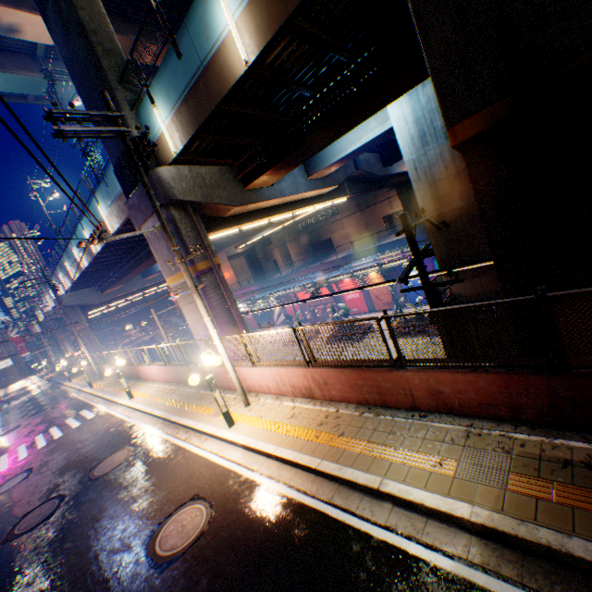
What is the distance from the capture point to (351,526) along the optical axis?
15.3 feet

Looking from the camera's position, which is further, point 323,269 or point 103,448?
point 323,269

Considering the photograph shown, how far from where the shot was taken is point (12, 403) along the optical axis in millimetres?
34219

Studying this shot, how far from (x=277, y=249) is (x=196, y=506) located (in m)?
64.1

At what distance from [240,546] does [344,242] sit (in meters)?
54.7

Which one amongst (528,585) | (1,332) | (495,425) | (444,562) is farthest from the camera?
(1,332)

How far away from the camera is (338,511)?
5008mm

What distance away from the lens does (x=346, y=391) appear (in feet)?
24.3

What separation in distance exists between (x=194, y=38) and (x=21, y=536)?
1511cm

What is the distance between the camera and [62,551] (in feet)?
22.1

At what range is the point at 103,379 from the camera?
24.4m

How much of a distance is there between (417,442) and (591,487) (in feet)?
7.58

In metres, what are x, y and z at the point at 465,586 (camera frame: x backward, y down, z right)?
(-3.46, 3.40, 1.98)

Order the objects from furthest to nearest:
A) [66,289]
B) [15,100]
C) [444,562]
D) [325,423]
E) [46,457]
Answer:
1. [66,289]
2. [15,100]
3. [46,457]
4. [325,423]
5. [444,562]

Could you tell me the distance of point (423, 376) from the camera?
5832 millimetres

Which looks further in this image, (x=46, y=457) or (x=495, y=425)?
(x=46, y=457)

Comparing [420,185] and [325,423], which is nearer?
[325,423]

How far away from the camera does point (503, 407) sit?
5066mm

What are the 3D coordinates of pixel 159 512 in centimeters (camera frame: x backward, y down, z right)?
(-672, 492, -310)

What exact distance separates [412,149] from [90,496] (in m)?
18.4

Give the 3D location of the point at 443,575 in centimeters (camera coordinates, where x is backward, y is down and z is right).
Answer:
(-363, 344, 181)

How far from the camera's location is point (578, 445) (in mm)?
4289

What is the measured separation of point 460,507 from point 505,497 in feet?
1.98
